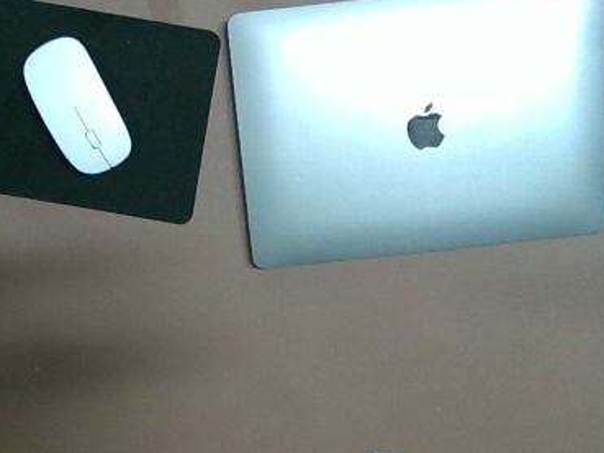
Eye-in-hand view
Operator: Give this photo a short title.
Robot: Desk with laptop and mouse
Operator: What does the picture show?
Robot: A closed silver laptop with a dark apple logo lies on a brown surface beside a white mouse on a black mouse pad.
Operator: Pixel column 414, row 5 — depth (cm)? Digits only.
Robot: 52.3
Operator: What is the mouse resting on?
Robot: A black mouse pad
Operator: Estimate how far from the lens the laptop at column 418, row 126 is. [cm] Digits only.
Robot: 53.8
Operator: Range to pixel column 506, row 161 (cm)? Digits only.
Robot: 55.1
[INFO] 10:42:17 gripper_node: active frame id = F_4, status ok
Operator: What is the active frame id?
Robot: F_4
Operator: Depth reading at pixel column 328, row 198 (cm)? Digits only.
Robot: 54.0
